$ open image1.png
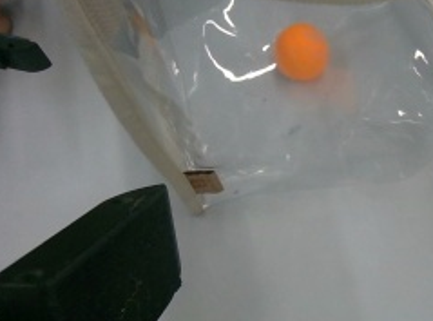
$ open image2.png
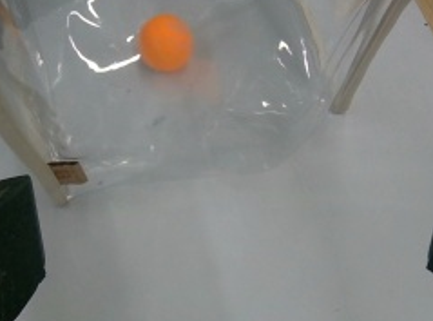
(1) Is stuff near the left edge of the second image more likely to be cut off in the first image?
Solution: no
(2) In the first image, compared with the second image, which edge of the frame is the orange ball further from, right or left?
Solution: left
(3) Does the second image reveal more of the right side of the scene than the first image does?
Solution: yes
